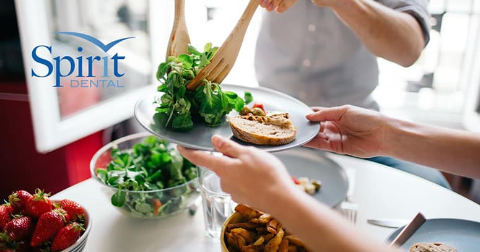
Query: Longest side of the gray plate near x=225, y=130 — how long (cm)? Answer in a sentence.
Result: Tip to tip, the gray plate near x=225, y=130 measures about 26.0 cm.
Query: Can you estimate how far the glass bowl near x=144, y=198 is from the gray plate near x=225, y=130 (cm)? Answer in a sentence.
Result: Measured in 3D, the distance from the gray plate near x=225, y=130 to the glass bowl near x=144, y=198 is 16.0 cm.
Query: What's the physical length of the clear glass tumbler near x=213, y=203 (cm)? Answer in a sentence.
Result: The physical length of the clear glass tumbler near x=213, y=203 comes to roughly 10.7 cm.
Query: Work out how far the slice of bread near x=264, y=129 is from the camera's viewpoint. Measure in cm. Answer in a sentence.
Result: From where the picture was taken, the slice of bread near x=264, y=129 is about 95.3 cm away.
